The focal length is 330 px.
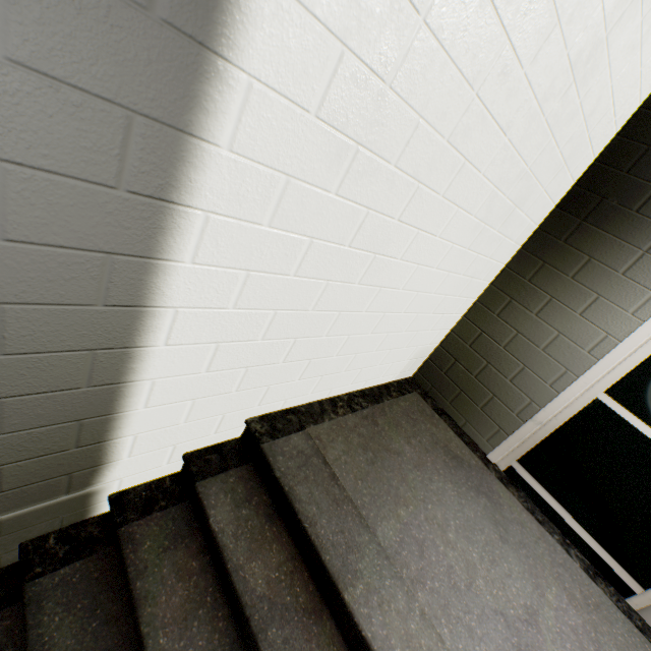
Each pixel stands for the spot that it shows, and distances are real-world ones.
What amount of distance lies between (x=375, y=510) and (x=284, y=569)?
537mm

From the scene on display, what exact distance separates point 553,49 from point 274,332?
1555 mm

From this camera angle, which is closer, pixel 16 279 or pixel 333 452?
pixel 16 279

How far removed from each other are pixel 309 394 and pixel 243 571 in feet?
3.11

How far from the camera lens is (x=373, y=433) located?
86.6 inches

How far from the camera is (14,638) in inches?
51.0

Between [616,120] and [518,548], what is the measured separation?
8.80ft

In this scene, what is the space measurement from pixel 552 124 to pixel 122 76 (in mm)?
1862

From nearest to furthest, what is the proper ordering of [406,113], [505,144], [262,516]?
[406,113], [505,144], [262,516]

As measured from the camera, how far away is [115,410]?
1.19 m

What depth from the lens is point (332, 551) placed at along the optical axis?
4.74ft

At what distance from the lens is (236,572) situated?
137 centimetres

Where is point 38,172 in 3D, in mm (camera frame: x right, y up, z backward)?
(-566, 301, -641)

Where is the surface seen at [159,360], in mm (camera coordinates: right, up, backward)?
(-588, -124, -1150)

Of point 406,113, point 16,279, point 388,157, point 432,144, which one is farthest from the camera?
point 432,144

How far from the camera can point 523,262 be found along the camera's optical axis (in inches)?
97.0

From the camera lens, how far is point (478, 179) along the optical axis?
1.54m

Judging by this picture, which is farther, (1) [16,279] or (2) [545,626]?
(2) [545,626]

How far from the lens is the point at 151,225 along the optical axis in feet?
2.72

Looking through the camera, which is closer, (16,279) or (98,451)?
(16,279)

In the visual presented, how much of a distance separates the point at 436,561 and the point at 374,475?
0.50m

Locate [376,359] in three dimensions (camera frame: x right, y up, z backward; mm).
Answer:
(368, -244, -2330)

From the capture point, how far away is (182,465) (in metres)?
1.74
